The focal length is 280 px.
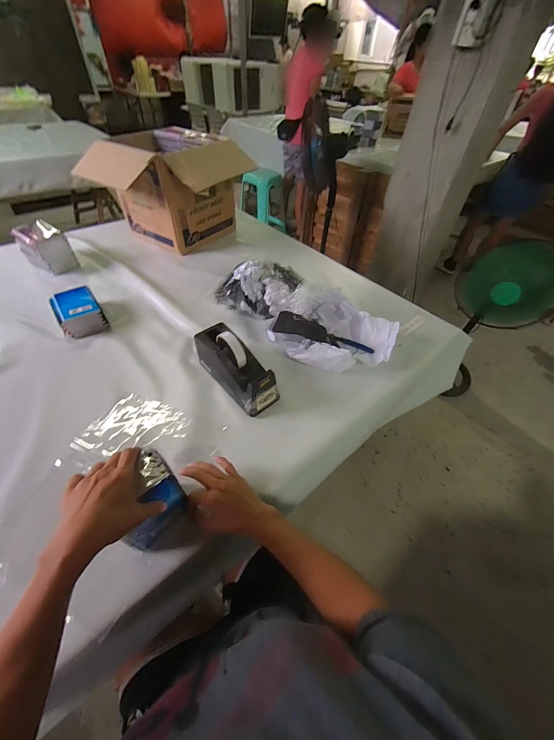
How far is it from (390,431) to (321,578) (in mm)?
1194

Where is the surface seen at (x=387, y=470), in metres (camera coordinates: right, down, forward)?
(0.517, 0.467, 1.309)

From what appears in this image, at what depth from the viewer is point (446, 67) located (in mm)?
882

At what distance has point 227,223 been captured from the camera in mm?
1087

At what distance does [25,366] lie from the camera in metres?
0.625

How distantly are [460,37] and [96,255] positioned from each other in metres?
1.314

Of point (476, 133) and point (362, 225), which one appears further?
point (362, 225)

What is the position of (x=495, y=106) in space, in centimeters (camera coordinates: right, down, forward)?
(73.9, -89.3, 94.9)

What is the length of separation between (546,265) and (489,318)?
28.9cm

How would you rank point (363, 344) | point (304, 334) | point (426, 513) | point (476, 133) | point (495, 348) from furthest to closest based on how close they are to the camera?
point (495, 348)
point (426, 513)
point (476, 133)
point (363, 344)
point (304, 334)

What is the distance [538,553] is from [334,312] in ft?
4.691

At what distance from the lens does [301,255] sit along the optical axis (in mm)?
1040

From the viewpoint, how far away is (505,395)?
5.732 ft

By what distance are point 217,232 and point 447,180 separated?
0.906 m

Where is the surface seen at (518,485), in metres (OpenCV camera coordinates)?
(1.132, 0.541, 1.313)

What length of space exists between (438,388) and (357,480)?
1.950ft

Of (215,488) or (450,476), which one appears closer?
(215,488)

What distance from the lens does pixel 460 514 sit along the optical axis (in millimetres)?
1175

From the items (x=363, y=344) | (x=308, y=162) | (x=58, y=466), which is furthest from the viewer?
(x=308, y=162)

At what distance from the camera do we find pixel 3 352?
0.642 metres

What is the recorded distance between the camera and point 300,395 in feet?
2.008

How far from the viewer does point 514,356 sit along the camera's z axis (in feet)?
5.653

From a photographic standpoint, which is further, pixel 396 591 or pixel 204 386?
pixel 396 591
